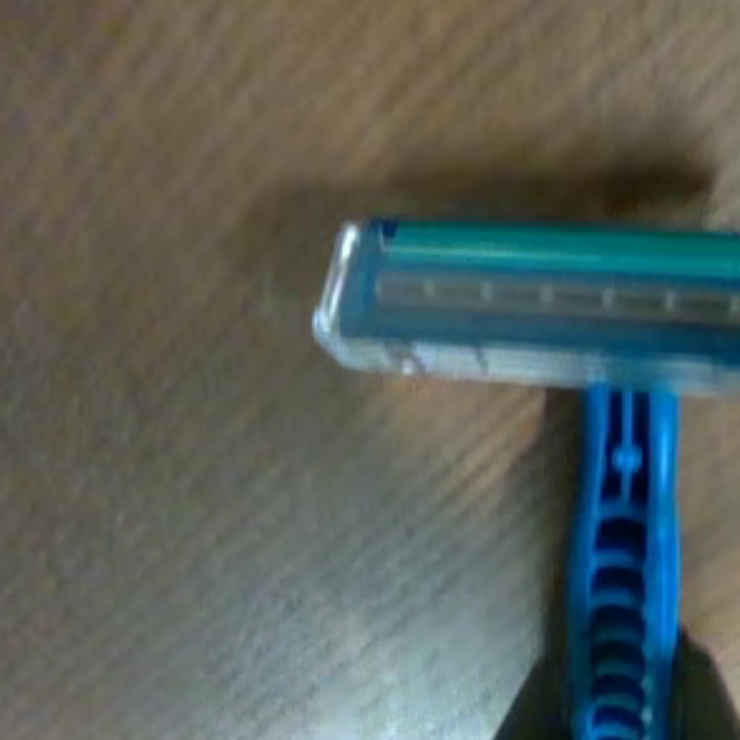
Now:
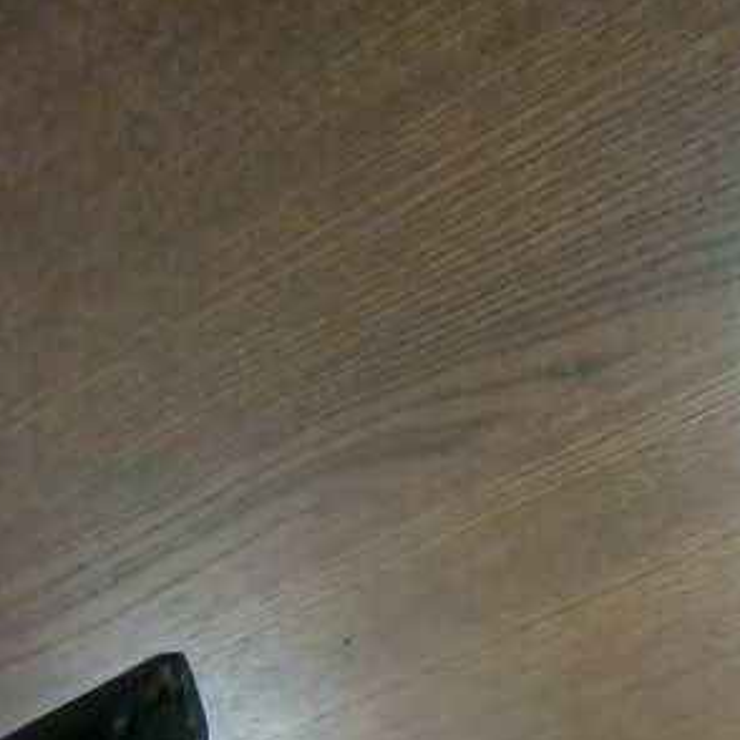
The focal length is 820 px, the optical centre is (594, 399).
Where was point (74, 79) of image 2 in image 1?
out of view
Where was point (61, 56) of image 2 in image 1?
out of view
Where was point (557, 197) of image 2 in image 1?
out of view
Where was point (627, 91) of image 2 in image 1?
out of view
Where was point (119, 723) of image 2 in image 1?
on the gripper
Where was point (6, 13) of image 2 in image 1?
out of view
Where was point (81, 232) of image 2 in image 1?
out of view
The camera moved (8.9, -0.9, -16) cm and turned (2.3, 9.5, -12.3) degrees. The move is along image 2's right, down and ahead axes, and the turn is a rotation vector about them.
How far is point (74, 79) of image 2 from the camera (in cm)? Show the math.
Match in image 1: out of view, so can't triangulate
Depth by eye: about 19.8 cm
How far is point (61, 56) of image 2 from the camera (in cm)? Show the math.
Match in image 1: out of view, so can't triangulate
Depth by eye: about 19.5 cm
